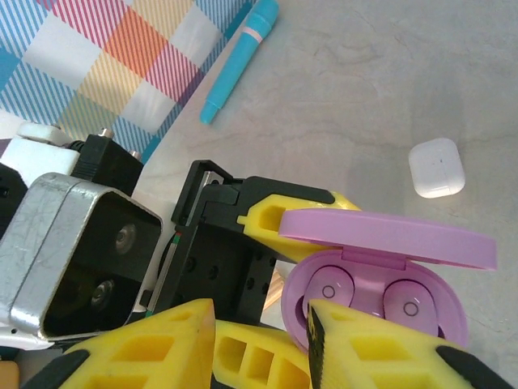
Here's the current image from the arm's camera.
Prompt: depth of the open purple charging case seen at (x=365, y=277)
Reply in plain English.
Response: The camera is 0.107 m from the open purple charging case seen at (x=365, y=277).

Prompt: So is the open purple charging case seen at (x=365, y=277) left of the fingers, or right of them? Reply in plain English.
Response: The open purple charging case seen at (x=365, y=277)? right.

